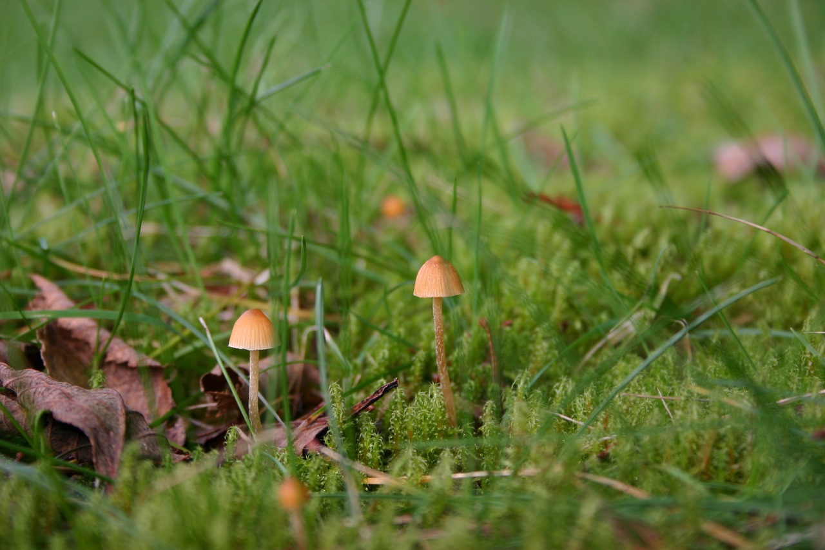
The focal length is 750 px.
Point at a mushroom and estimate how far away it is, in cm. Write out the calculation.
Location: (439, 289)
Edges: (434, 256), (450, 424)
Span in pixels = √((450 - 434)² + (424 - 256)²) = 169 px
Physical span ≈ 4.1 cm
Distance from the camera = focal length · physical span / span in pixels = 750 · 4.1 / 169 = 18.2 cm
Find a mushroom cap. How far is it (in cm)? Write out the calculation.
Location: (437, 279)
Edges: (415, 281), (460, 277)
Span in pixels = √((460 - 415)² + (281 - 277)²) = 45 px
Physical span ≈ 1.1 cm
Distance from the camera = focal length · physical span / span in pixels = 750 · 1.1 / 45 = 18.3 cm
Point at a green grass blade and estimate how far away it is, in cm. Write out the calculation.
Location: (668, 346)
Edges: (577, 434), (774, 278)
Span in pixels = √((774 - 577)² + (434 - 278)²) = 251 px
Physical span ≈ 5.5 cm
Distance from the camera = focal length · physical span / span in pixels = 750 · 5.5 / 251 = 16.4 cm
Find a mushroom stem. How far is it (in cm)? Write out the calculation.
Location: (442, 361)
Edges: (434, 298), (454, 427)
Span in pixels = √((454 - 434)² + (427 - 298)²) = 131 px
Physical span ≈ 3.2 cm
Distance from the camera = focal length · physical span / span in pixels = 750 · 3.2 / 131 = 18.3 cm
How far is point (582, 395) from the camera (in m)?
0.187
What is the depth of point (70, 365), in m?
0.201
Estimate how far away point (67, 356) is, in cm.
20.3
